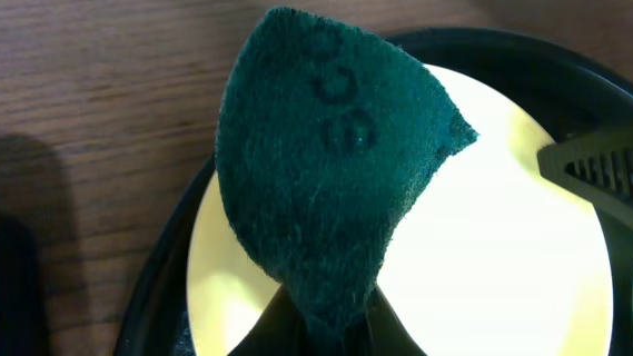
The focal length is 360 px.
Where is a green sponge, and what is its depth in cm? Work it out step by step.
Location: (343, 127)
Edge pixels: (254, 261), (389, 44)
Apparent span = √((389 − 254)² + (261 − 44)²) = 256 px
Physical span ≈ 5.0 cm
Distance = focal length × physical span ÷ apparent span = 360 × 5.0 ÷ 256 = 7.0 cm
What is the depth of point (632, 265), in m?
0.201
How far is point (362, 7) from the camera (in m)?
0.217
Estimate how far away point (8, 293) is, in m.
0.123
